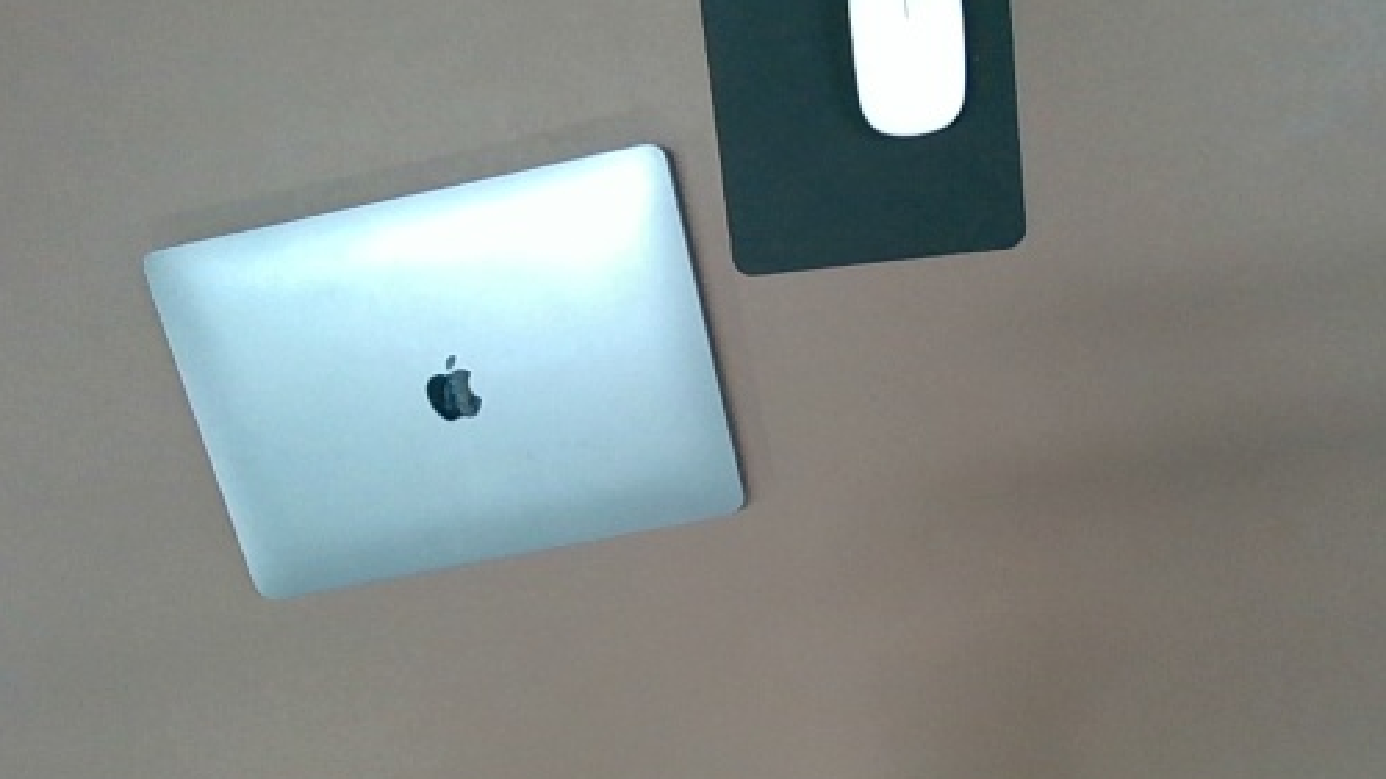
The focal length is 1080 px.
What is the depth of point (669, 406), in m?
0.615
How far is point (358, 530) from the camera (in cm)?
63.8
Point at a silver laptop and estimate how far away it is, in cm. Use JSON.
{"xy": [453, 375], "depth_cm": 61.1}
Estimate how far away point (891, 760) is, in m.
0.677
